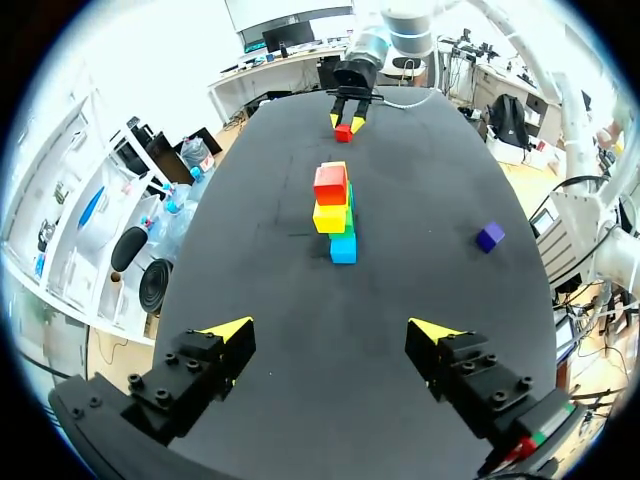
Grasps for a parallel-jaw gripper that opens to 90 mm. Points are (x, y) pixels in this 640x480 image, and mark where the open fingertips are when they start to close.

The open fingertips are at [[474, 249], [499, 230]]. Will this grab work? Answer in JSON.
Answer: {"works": true}

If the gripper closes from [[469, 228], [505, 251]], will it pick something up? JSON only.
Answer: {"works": true}

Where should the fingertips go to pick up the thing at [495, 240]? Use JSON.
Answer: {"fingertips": [[481, 229], [495, 252]]}

